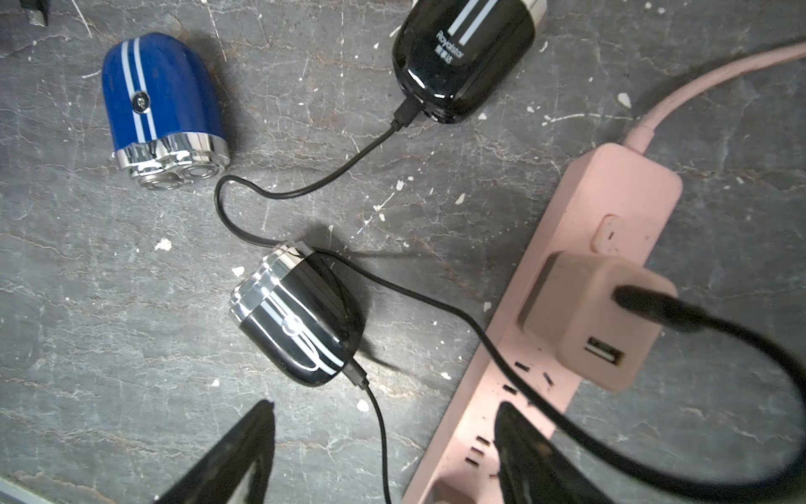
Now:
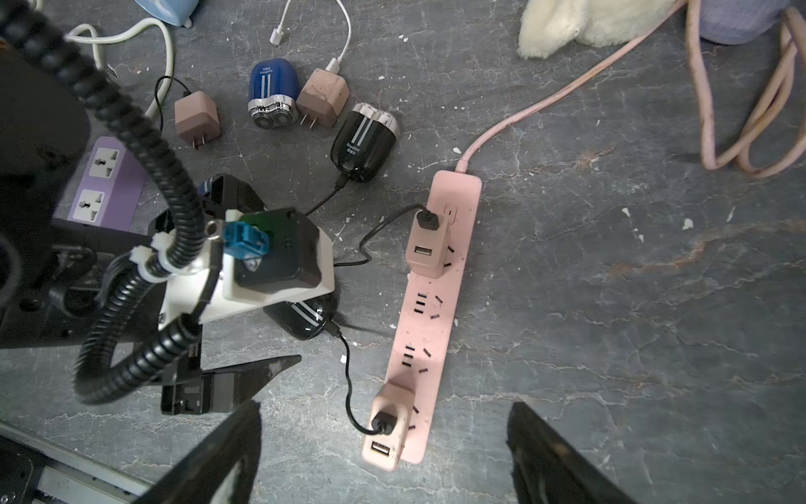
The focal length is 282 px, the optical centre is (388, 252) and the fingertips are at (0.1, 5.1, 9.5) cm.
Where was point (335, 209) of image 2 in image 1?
[379, 161]
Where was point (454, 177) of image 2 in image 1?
[639, 165]
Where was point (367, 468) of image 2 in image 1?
out of view
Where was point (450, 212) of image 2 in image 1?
[611, 234]
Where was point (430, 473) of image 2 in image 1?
out of view
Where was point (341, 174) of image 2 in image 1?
[406, 99]
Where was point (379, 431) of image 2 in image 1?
out of view
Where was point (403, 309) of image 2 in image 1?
[478, 370]
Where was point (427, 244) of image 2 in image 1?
[619, 342]
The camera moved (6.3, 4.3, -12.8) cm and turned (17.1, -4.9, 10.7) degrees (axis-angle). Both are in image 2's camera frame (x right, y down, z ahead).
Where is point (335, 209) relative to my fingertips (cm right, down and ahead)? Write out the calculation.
In image 1: (379, 161)
Lens distortion: small
Corrected for the turn = (379, 161) rotated by (-17.1, 4.9, -10.7) degrees = (395, 249)
Shift in x = 395 - 335 = 60 px
Pixels from centre = 395 - 388 = 7 px
Depth = (focal length × move right - pixels from centre × move ahead) / shift = (282 × 6.3 - 7 × (-12.8)) / 60 = (1776.6 - (-89.6)) / 60 = 1866.2 / 60 = 31.1 cm
Right of the camera ≈ -5.9 cm
Down from the camera ≈ -4.4 cm
Offset = (right, down, depth) - fingertips = (-5.9, -4.4, 31.1) - (0.1, 5.1, 9.5) = (-6.0, -9.5, 21.6) cm
Would the fingertips close on that exact spot? no
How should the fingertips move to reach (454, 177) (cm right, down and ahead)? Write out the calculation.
In image 1: (639, 165)
Lens distortion: small
Corrected for the turn = (639, 165) rotated by (-17.1, 4.9, -10.7) degrees = (652, 201)
Shift in x = 652 - 454 = 198 px
Pixels from centre = 652 - 388 = 264 px
Depth = (focal length × move right - pixels from centre × move ahead) / shift = (282 × 6.3 - 264 × (-12.8)) / 198 = (1776.6 - (-3379.2)) / 198 = 5155.8 / 198 = 26.0 cm
Right of the camera ≈ 6.1 cm
Down from the camera ≈ -6.5 cm
Offset = (right, down, depth) - fingertips = (6.1, -6.5, 26.0) - (0.1, 5.1, 9.5) = (6.0, -11.6, 16.5) cm
Would the fingertips close on that exact spot? no
